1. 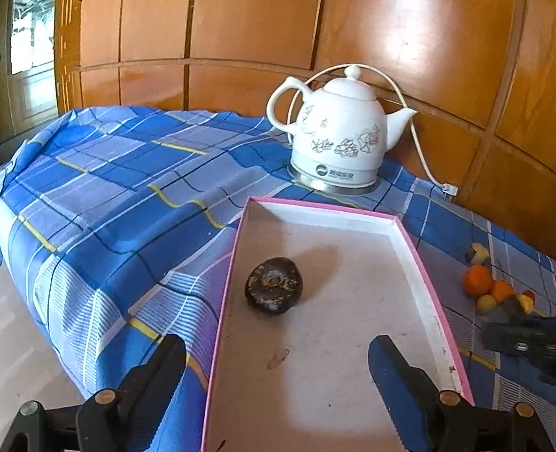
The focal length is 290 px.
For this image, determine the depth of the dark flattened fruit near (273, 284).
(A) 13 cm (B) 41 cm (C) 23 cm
(C) 23 cm
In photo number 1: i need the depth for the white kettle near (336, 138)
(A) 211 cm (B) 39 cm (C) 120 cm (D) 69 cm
(B) 39 cm
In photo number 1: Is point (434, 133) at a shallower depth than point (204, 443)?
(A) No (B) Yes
(A) No
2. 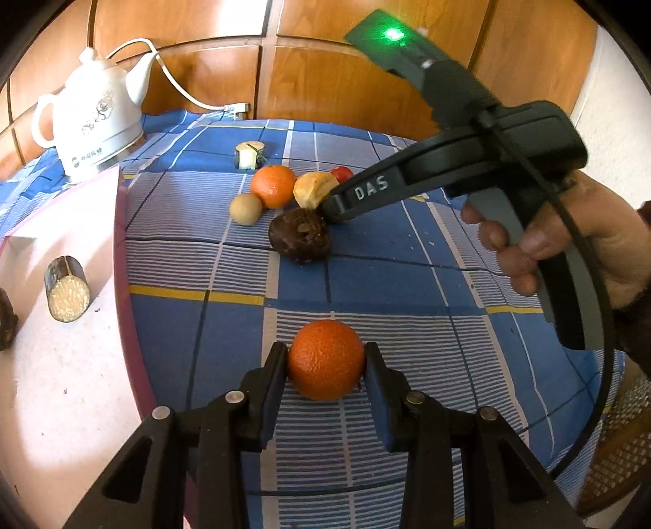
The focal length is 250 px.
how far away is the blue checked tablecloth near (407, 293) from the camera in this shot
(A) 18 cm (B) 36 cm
(A) 18 cm
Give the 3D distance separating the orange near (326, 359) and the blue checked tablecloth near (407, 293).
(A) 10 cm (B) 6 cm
(A) 10 cm
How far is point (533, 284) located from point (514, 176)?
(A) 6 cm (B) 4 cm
(A) 6 cm
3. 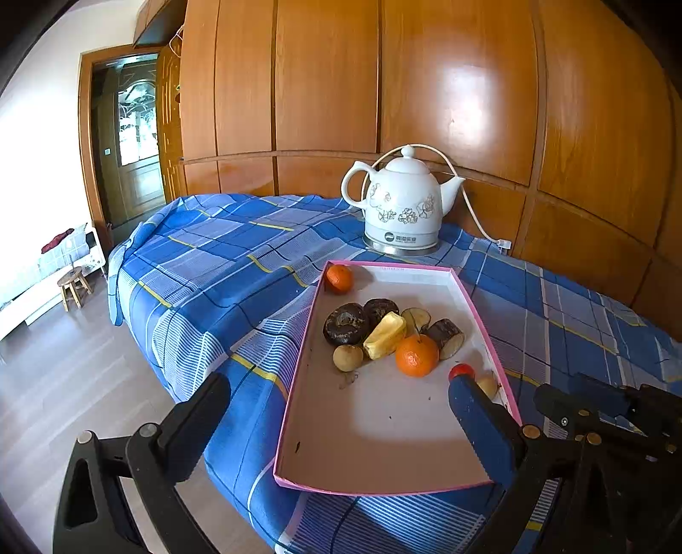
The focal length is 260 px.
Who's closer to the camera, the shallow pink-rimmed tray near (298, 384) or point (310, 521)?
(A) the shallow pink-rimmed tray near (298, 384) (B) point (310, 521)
(B) point (310, 521)
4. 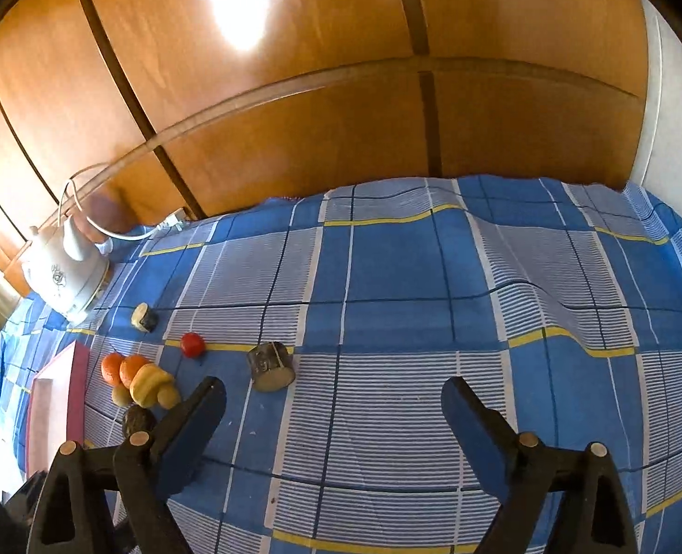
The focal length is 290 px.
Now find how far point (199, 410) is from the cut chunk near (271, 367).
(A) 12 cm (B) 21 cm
(A) 12 cm
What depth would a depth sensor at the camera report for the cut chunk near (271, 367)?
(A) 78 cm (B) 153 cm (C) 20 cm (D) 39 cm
(C) 20 cm
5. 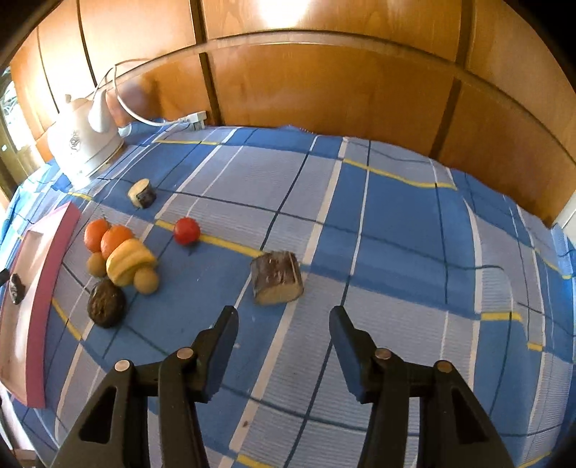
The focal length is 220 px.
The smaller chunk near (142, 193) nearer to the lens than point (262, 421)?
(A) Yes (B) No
(B) No
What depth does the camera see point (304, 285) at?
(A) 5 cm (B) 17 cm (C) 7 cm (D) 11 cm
(B) 17 cm
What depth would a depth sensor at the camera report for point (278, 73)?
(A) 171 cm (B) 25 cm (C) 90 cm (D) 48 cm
(B) 25 cm
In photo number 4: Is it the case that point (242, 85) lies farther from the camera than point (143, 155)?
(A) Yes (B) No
(B) No
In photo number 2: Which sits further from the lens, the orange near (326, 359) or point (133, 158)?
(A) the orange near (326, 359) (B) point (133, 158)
(B) point (133, 158)
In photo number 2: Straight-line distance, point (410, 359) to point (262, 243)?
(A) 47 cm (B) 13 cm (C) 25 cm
(B) 13 cm
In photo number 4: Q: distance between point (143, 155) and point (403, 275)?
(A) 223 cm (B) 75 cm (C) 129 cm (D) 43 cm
(D) 43 cm
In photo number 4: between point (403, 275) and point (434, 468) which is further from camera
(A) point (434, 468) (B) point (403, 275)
(B) point (403, 275)
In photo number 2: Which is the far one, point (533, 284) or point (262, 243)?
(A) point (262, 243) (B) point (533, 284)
(A) point (262, 243)
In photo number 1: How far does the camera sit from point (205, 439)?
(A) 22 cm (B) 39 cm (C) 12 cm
(C) 12 cm
